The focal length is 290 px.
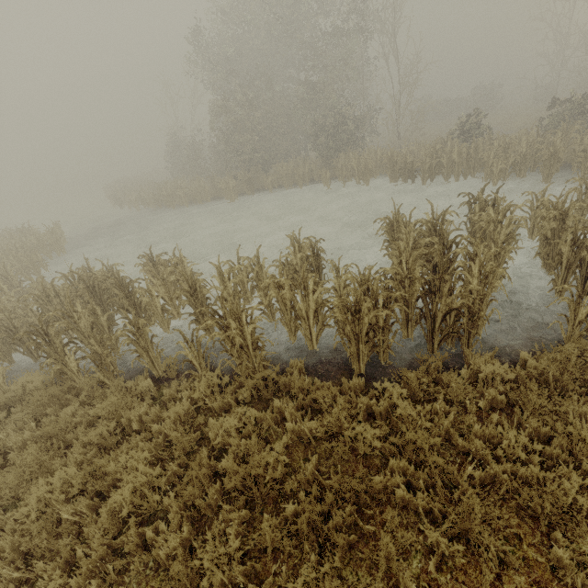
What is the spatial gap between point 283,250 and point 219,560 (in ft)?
32.9

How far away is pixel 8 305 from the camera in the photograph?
9055 millimetres

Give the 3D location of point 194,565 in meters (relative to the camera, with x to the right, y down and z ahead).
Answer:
(-1.12, 3.06, 3.31)

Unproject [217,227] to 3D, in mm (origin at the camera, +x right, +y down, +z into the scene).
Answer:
(-4464, -3876, 17109)

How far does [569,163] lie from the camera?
14.0 m

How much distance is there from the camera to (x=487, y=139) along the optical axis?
51.6ft

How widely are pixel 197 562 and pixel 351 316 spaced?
3690 mm

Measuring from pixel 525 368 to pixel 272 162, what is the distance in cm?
2414

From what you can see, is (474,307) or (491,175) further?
(491,175)

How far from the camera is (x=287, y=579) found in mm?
3262

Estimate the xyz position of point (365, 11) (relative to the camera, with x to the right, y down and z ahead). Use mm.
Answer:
(4450, -17657, 18375)

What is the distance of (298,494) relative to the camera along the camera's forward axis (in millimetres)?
3922

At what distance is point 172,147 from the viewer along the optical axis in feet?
98.6

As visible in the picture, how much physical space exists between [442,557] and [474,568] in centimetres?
30

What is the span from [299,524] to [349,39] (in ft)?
86.0

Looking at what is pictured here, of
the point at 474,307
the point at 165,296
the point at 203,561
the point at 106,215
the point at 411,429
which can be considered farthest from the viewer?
the point at 106,215

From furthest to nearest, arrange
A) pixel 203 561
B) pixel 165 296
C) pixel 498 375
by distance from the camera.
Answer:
pixel 165 296, pixel 498 375, pixel 203 561

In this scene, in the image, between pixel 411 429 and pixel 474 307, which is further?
pixel 474 307

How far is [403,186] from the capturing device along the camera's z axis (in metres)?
16.5

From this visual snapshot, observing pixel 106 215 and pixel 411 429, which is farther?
pixel 106 215
